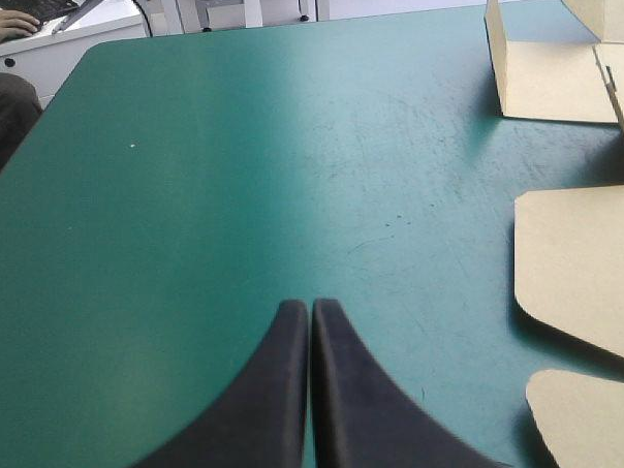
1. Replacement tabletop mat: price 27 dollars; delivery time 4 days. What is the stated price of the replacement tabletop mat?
27 dollars
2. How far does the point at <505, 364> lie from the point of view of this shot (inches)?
12.1 inches
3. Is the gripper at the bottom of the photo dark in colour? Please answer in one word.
Yes
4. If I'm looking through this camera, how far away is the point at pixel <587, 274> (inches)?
13.8 inches
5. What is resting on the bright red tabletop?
The tabletop is green, not red; pale beige pieces are on it.
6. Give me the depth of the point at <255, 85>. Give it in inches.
23.5 inches
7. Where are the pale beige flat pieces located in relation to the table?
The pale beige flat pieces are on the table, along its right side.
